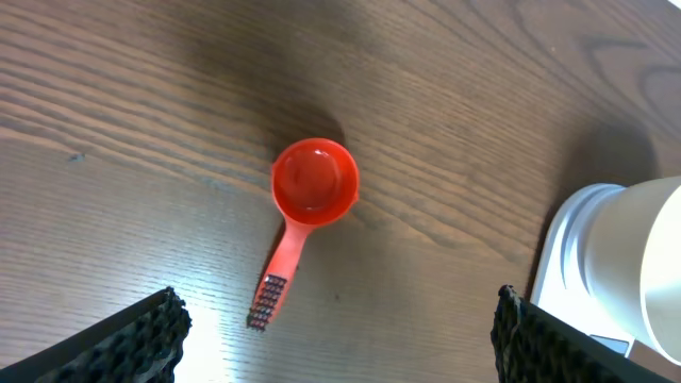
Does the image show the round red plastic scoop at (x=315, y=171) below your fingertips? No.
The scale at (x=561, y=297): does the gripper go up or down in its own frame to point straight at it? It's down in the gripper's frame.
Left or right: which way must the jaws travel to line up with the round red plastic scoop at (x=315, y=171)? I'd say left.
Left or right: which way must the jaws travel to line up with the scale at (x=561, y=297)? I'd say right.
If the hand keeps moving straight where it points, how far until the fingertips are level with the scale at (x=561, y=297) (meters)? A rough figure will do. Roughly 0.20 meters.
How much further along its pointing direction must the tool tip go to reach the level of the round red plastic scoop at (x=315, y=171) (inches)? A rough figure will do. About 7 inches along the axis.
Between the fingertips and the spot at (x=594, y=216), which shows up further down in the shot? In the shot, the fingertips appear further down.
